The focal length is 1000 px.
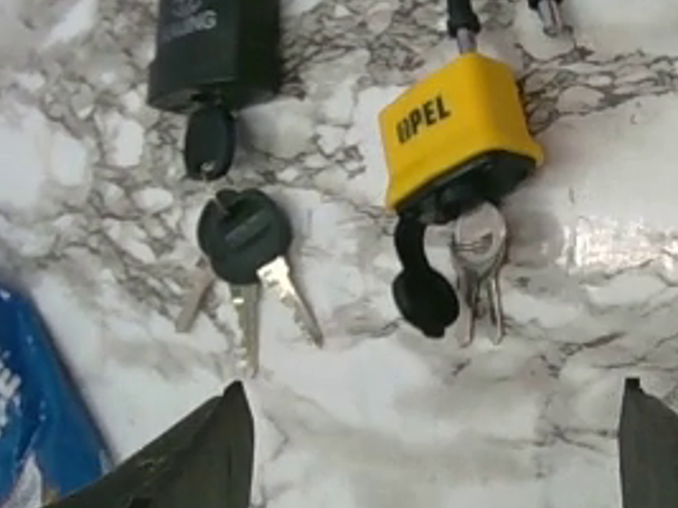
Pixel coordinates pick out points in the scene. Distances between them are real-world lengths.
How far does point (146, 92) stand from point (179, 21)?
6.3 centimetres

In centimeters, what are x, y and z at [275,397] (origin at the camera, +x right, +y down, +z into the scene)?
(-2.3, 5.4, 37.6)

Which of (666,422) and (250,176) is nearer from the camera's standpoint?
(666,422)

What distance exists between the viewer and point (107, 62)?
0.459m

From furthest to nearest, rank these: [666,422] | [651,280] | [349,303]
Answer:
1. [349,303]
2. [651,280]
3. [666,422]

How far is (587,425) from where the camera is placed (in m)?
0.287

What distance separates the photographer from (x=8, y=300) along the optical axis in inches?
18.98

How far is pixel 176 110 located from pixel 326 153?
0.072 meters

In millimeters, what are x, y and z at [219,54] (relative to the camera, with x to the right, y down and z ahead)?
(-41, -71, 366)

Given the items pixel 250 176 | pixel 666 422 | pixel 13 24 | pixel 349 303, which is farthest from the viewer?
pixel 13 24

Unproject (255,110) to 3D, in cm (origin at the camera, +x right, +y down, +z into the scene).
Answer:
(-3.1, -5.5, 39.2)

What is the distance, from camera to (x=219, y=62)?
36.5 centimetres

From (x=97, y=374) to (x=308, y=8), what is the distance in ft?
0.615

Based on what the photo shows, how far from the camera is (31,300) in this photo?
1.604ft

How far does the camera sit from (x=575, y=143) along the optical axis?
0.295m

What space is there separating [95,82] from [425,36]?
0.611 feet

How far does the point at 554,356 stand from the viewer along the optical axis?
0.971ft

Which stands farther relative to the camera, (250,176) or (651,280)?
(250,176)

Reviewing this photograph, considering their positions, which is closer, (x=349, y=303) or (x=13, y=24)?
(x=349, y=303)

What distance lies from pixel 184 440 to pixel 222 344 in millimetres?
270

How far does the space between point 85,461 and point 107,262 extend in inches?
3.35

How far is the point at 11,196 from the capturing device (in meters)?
0.506

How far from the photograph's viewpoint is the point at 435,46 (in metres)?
0.334
